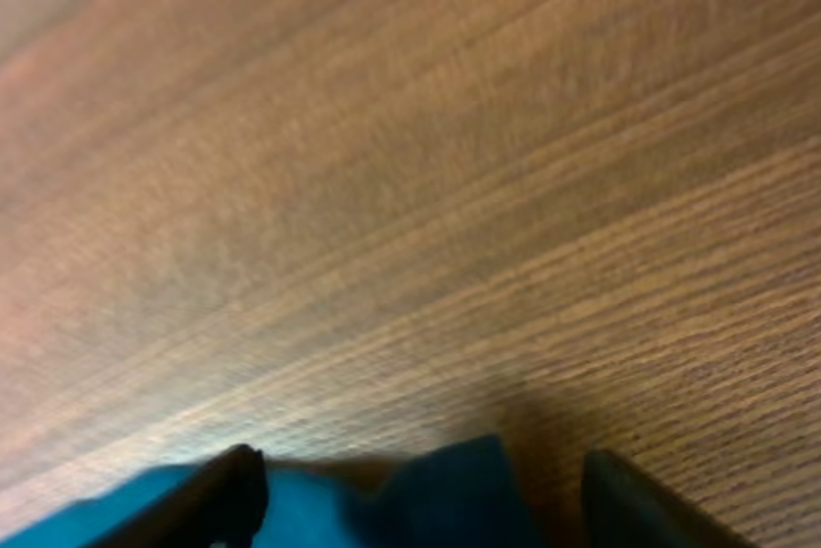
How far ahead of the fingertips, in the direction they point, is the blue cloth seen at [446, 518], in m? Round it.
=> 0.01 metres.
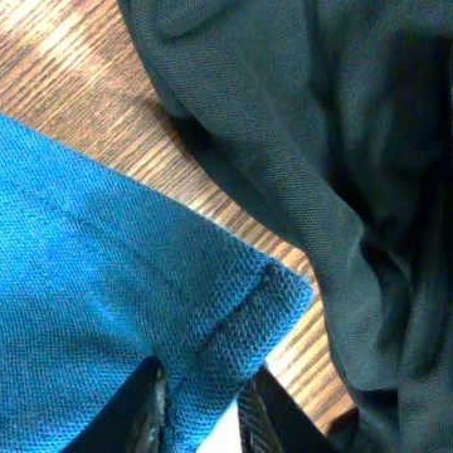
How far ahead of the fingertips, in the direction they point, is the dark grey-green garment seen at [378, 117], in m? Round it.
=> 0.08 metres.
